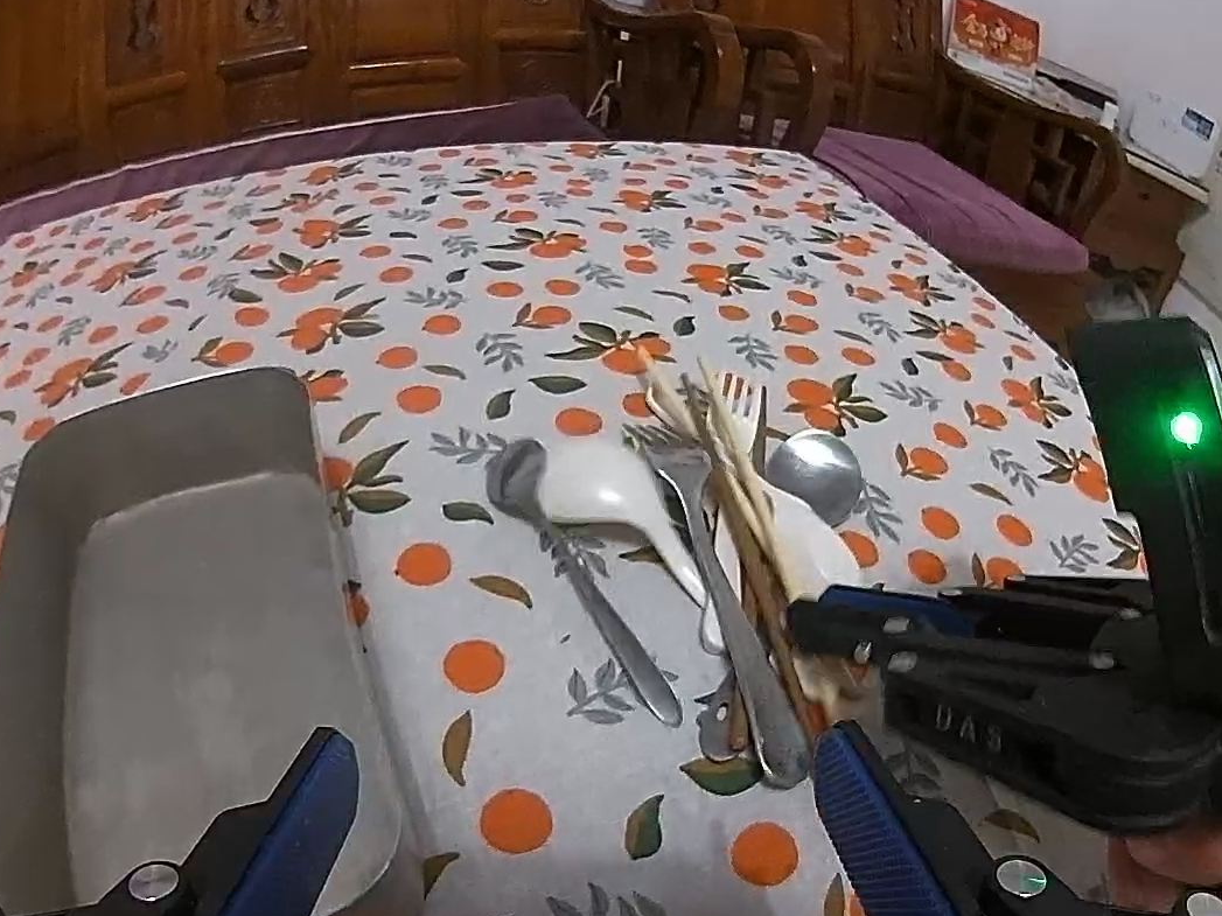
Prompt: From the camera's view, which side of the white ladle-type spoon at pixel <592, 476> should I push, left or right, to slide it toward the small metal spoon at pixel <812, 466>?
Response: Left

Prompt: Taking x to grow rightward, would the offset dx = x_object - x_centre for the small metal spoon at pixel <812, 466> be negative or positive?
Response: Positive

